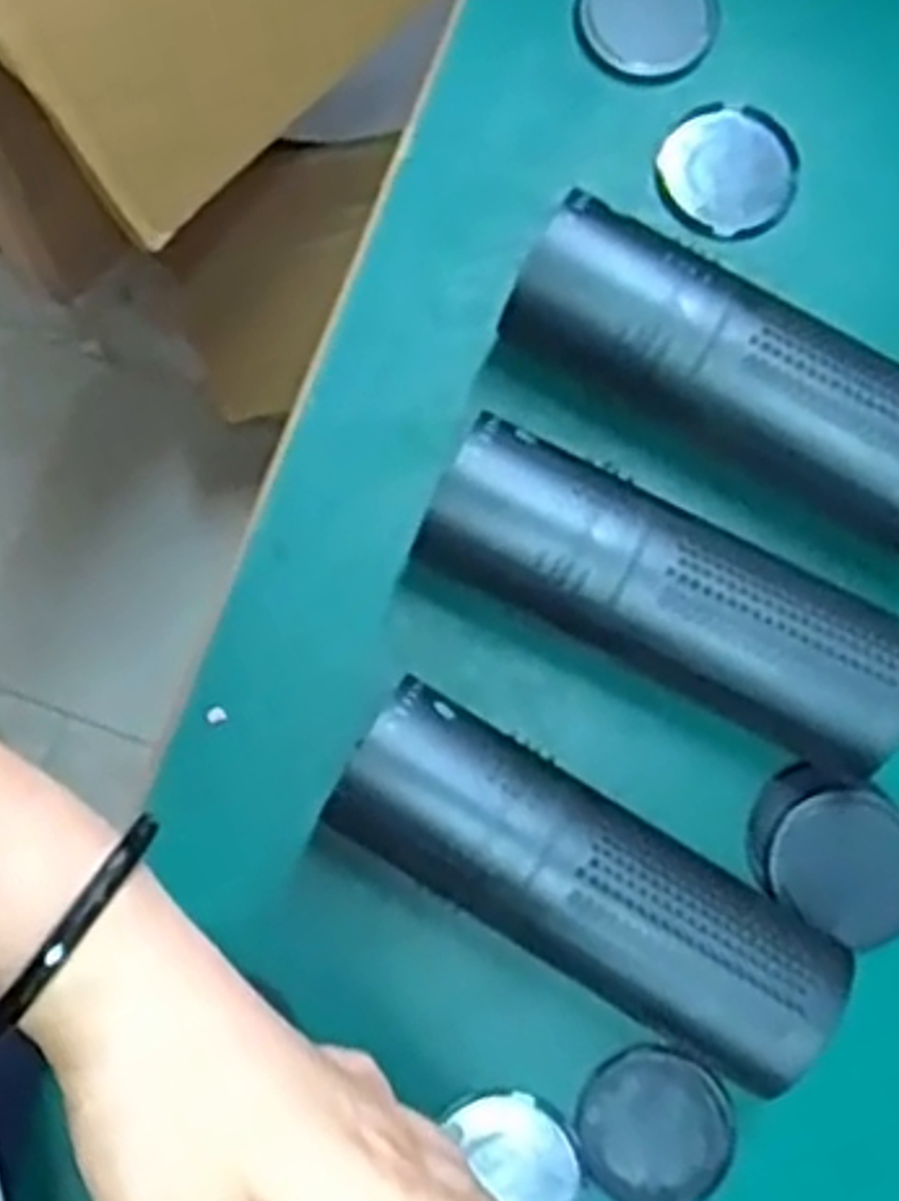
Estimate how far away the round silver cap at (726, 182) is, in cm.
54.9
